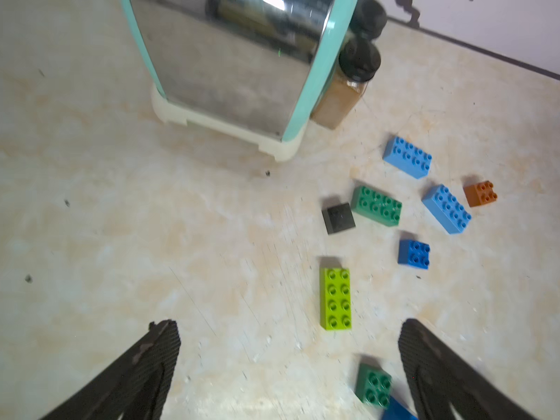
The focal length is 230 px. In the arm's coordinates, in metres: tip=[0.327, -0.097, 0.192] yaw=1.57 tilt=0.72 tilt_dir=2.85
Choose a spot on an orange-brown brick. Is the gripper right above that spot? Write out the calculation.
Orange-brown brick: pixel (480, 194)
Where the gripper would land: (247, 284)
Error right in the picture ≈ 0.345 m
Error up in the picture ≈ 0.112 m
Picture right, in the arm's axes = (cos(yaw), sin(yaw)) = (cos(1.57), sin(1.57)) = (0.001, 1.000)
Picture up, in the arm's axes = (-sin(yaw), cos(yaw)) = (-1.000, 0.001)
Move = error right × picture right + error up × picture up = 0.345 × (0.001, 1.000) + 0.112 × (-1.000, 0.001) = (-0.112, 0.345) m
Goal = tip + move = (0.327, -0.097) + (-0.112, 0.345) = (0.215, 0.248) m
Length of the move = √((-0.112)² + 0.345²) = 0.363 m
Lined up (within 0.02 m)? 0.363 ≥ 0.02, so no
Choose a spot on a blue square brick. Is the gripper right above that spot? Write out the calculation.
Blue square brick: pixel (414, 251)
Where the gripper would land: (247, 284)
Error right in the picture ≈ 0.215 m
Error up in the picture ≈ 0.034 m
Picture right, in the arm's axes = (cos(yaw), sin(yaw)) = (cos(1.57), sin(1.57)) = (0.001, 1.000)
Picture up, in the arm's axes = (-sin(yaw), cos(yaw)) = (-1.000, 0.001)
Move = error right × picture right + error up × picture up = 0.215 × (0.001, 1.000) + 0.034 × (-1.000, 0.001) = (-0.034, 0.215) m
Goal = tip + move = (0.327, -0.097) + (-0.034, 0.215) = (0.293, 0.118) m
Length of the move = √((-0.034)² + 0.215²) = 0.218 m
Lined up (within 0.02 m)? 0.218 ≥ 0.02, so no
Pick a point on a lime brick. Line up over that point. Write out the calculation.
Lime brick: pixel (335, 277)
Where the gripper would land: (247, 284)
Error right in the picture ≈ 0.101 m
Error up in the picture ≈ 0.006 m
Picture right, in the arm's axes = (cos(yaw), sin(yaw)) = (cos(1.57), sin(1.57)) = (0.001, 1.000)
Picture up, in the arm's axes = (-sin(yaw), cos(yaw)) = (-1.000, 0.001)
Move = error right × picture right + error up × picture up = 0.101 × (0.001, 1.000) + 0.006 × (-1.000, 0.001) = (-0.006, 0.101) m
Goal = tip + move = (0.327, -0.097) + (-0.006, 0.101) = (0.321, 0.004) m
Length of the move = √((-0.006)² + 0.101²) = 0.101 m
Lined up to begin with (within 0.02 m)? 0.101 ≥ 0.02, so no
